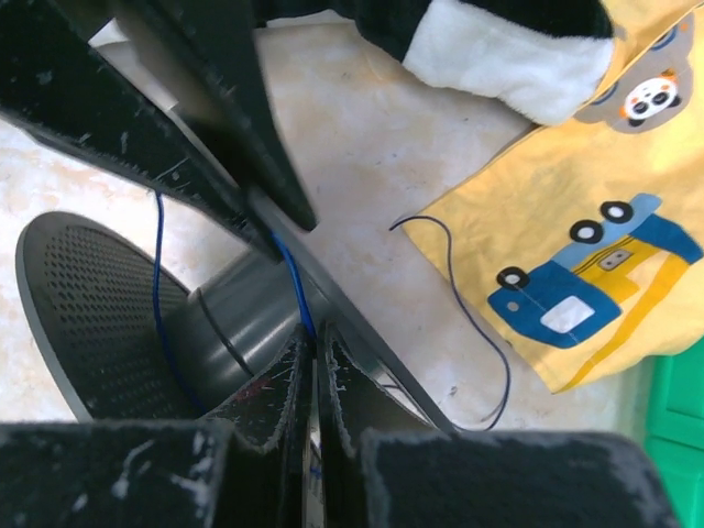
Looking at this photo, is the spot at [238, 74] or the spot at [231, 477] farther from where the picture was taken? Tell me briefly.
Answer:
the spot at [238, 74]
Estimate the distance between the camera and the spot at [98, 336]. Tell me briefly.
Answer:
Around 0.146 m.
what depth is the spot at [94, 337] at
Tell me briefly.
Answer:
Somewhere near 0.143 m.
Is the spot at [681, 89] more than 0.15 m from where the picture was taken? (yes/no)
Answer:
yes
What's the depth to the spot at [413, 96]? Tell me briefly.
Answer:
0.329 m, roughly.
Between the spot at [413, 96] and the spot at [681, 89], how far is it? Answer in a sentence.
Answer:
It comes to 0.163 m.
Camera-to-spot at [556, 414] range? Tell me briefly.
Answer:
0.303 m from the camera.
